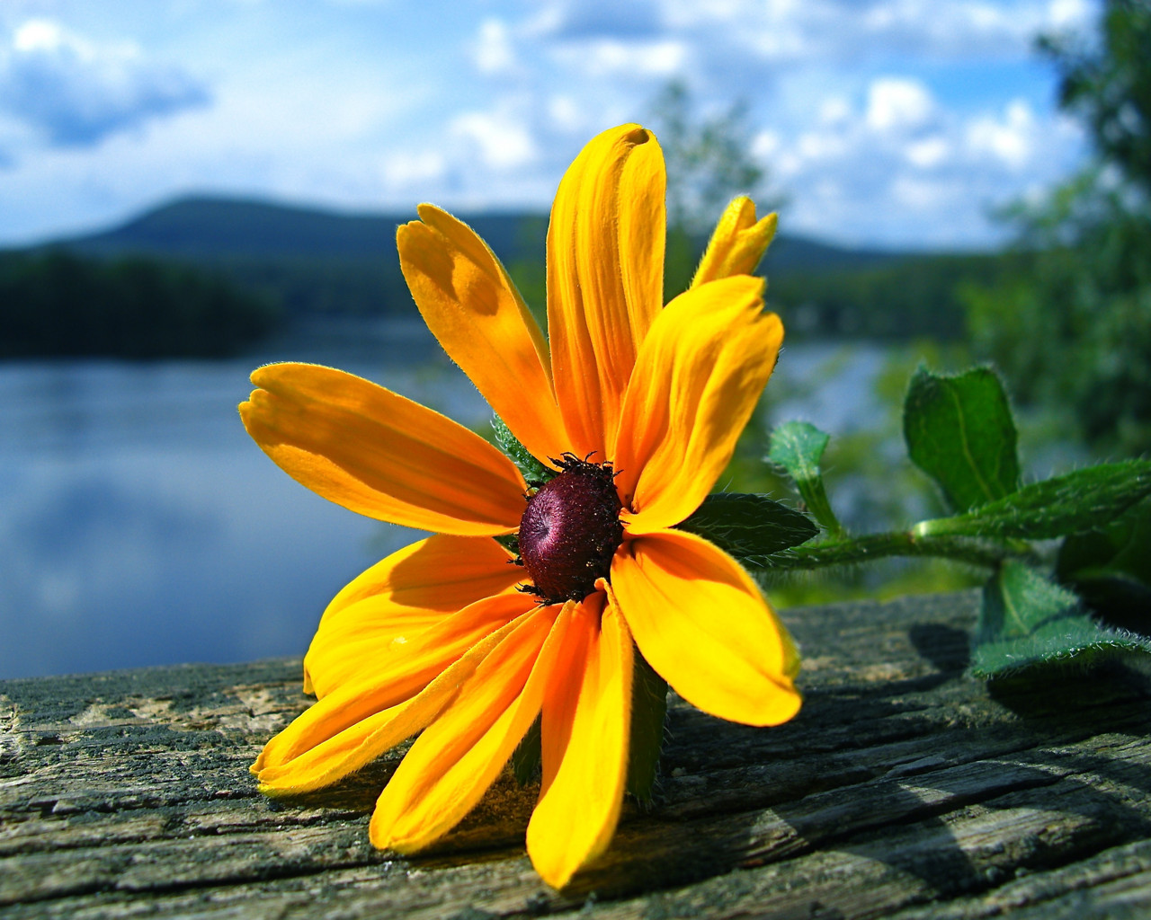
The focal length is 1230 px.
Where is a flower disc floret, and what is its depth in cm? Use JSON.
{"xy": [571, 530], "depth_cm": 12.6}
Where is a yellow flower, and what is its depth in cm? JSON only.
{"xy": [568, 528], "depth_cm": 12.6}
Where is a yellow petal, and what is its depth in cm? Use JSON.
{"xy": [603, 276], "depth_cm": 12.9}
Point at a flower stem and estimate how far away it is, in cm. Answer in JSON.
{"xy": [896, 549], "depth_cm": 15.7}
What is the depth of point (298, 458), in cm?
13.2
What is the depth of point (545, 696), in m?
0.119
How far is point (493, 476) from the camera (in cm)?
13.7
